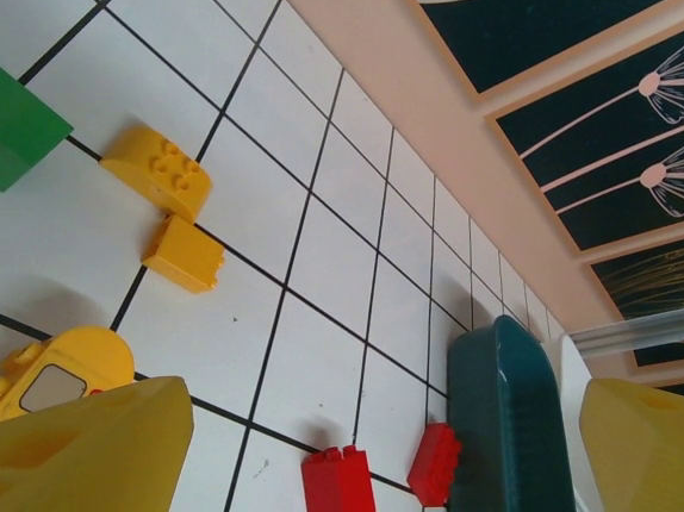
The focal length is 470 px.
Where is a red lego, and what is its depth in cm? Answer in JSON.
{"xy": [335, 476], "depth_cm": 29.4}
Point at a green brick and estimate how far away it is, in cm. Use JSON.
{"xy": [32, 128], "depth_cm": 21.2}
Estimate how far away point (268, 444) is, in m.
0.295
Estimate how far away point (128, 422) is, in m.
0.072
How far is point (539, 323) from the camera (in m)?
0.825
